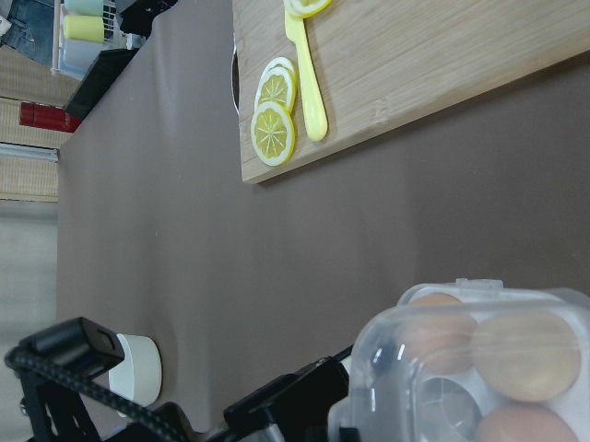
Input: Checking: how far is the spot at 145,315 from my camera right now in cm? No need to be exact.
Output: 69 centimeters.
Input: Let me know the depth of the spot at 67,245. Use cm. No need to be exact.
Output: 117 centimeters.
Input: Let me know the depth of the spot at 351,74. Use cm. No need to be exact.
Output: 32 centimeters.
